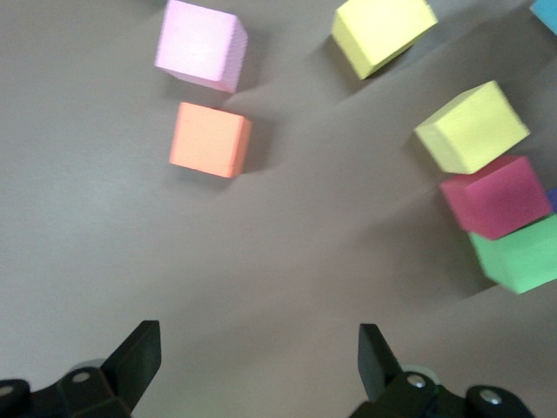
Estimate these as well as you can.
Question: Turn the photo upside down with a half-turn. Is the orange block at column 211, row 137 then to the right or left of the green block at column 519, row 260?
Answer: Right.

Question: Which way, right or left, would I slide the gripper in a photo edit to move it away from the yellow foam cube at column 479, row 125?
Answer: Left.

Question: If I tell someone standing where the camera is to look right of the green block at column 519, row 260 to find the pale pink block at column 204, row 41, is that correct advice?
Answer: No.

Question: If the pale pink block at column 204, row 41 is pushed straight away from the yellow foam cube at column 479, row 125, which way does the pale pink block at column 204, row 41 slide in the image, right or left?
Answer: Left.

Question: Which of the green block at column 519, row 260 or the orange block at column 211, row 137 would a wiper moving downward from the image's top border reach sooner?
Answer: The orange block.

